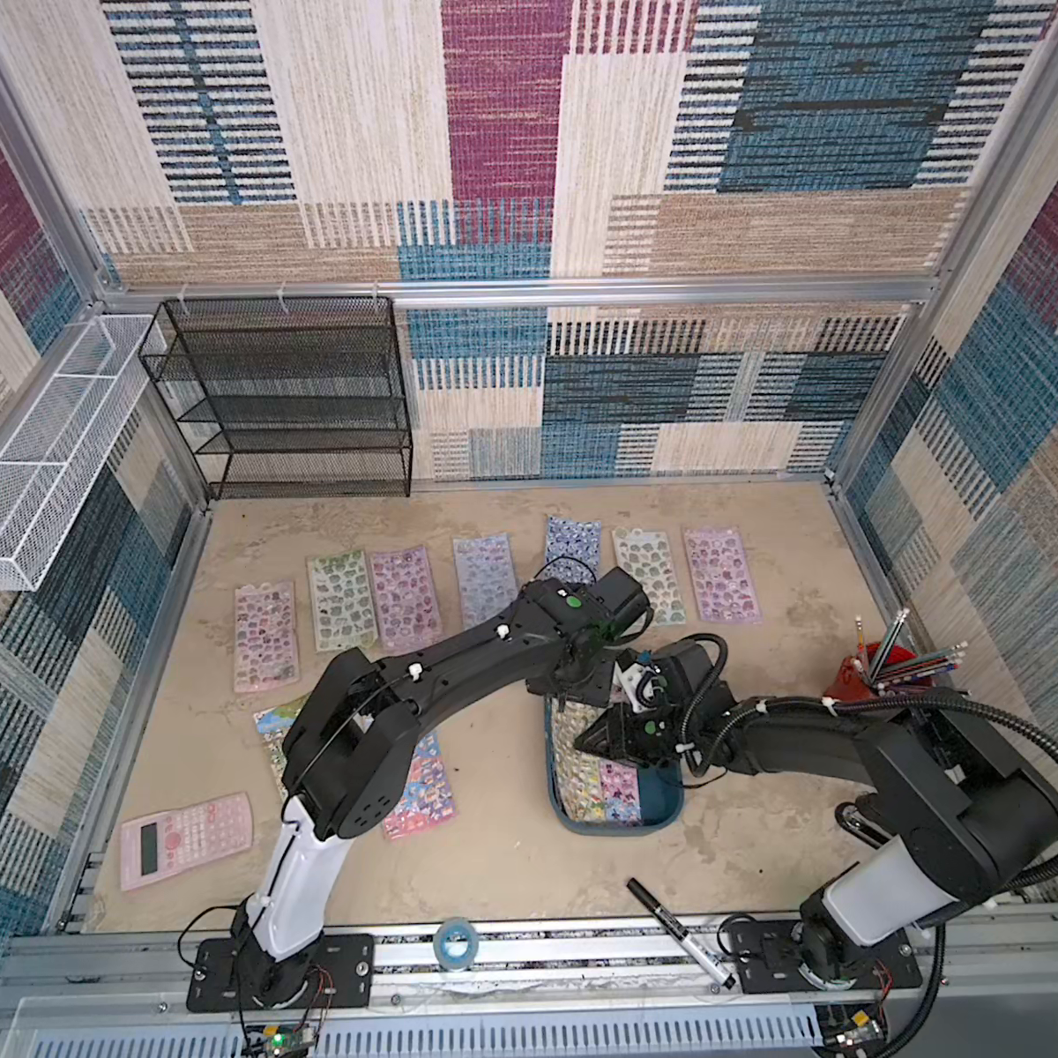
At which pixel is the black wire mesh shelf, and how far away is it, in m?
(271, 395), 1.120 m
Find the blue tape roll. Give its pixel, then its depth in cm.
(455, 942), 77.9 cm
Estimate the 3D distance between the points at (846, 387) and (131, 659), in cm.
124.0
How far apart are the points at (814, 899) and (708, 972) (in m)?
0.16
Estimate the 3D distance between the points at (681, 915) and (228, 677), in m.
0.69
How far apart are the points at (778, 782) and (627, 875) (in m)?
0.24
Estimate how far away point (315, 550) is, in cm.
115.2
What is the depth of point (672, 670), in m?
0.77
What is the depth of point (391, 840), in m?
0.84
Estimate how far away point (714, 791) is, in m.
0.88
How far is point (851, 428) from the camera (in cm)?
119.0
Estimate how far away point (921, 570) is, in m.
1.05
